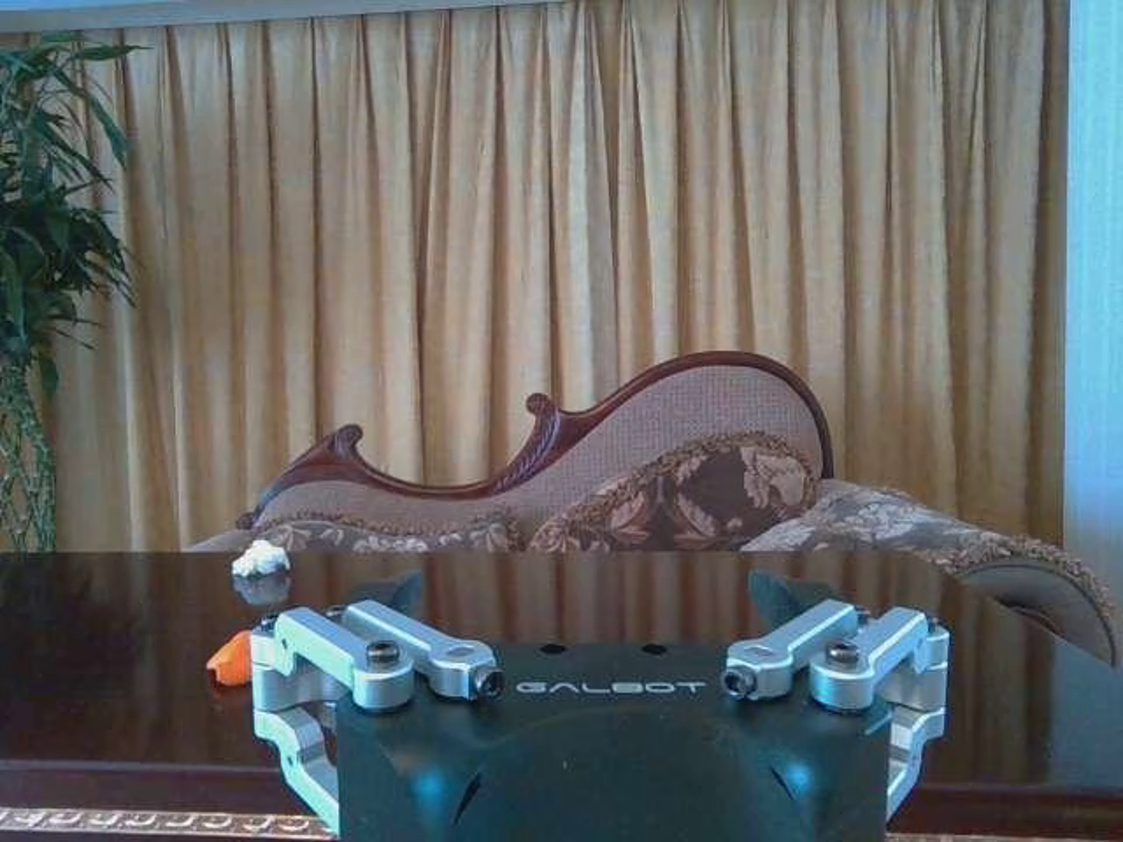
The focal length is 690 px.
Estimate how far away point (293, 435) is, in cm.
256.3
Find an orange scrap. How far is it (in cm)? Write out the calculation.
Position in the image: (230, 658)
Edges: (228, 639), (228, 686)
Size in the image = 686 - 639 = 47 px
Actual size ~ 3.2 cm
Depth = focal length * actual size / size in the image = 690 * 3.2 / 47 = 47.0 cm
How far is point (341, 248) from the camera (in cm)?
252.2
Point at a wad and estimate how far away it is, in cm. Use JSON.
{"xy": [260, 558], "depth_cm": 70.7}
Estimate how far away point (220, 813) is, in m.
0.367
